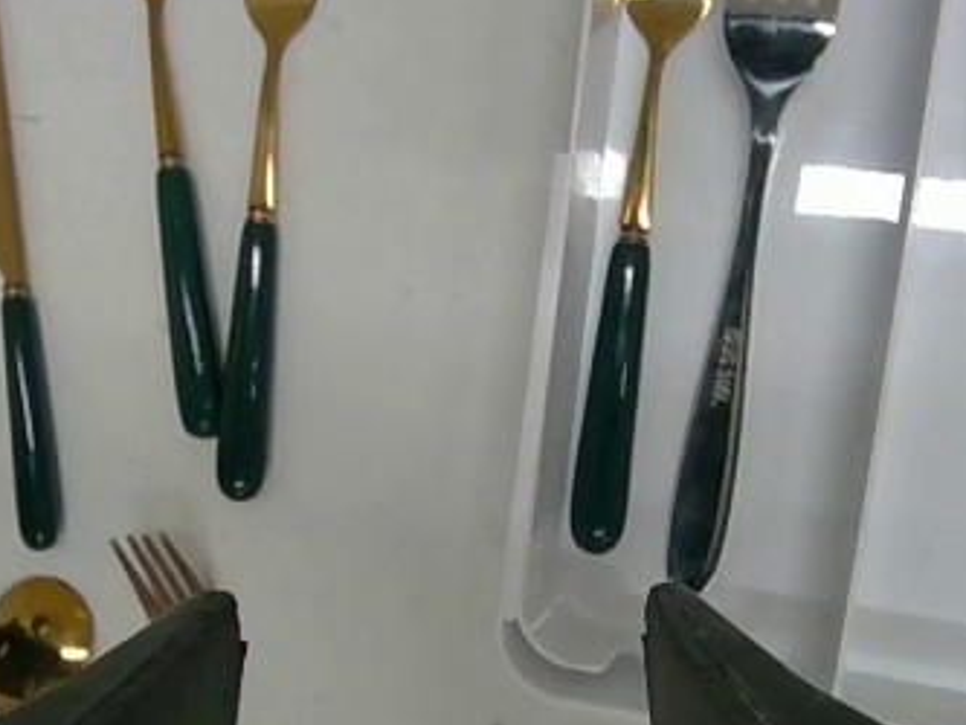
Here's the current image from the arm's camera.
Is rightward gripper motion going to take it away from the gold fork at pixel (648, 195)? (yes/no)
No
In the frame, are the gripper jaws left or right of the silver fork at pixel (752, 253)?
Left
